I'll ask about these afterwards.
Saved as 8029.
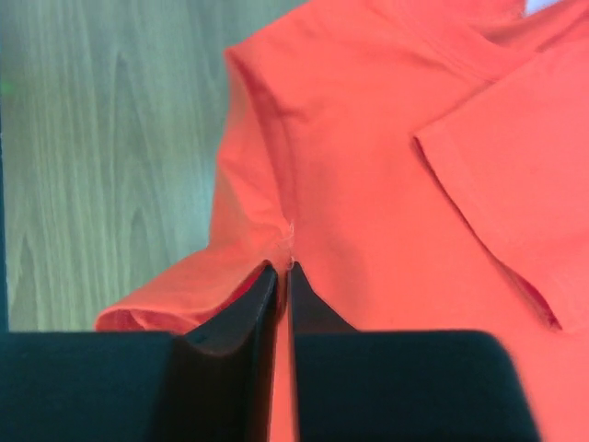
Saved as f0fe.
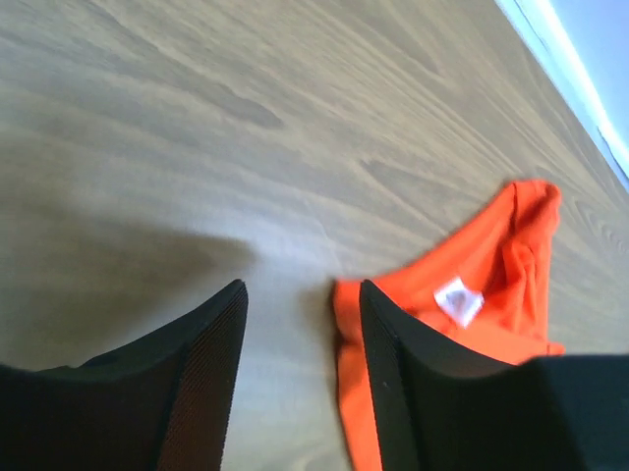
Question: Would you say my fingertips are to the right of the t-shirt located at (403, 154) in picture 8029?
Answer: no

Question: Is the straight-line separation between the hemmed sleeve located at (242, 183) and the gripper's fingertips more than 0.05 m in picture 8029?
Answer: yes

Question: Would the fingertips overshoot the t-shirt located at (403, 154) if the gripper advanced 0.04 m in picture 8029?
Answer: no

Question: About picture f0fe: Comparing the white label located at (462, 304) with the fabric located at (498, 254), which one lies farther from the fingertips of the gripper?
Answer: fabric

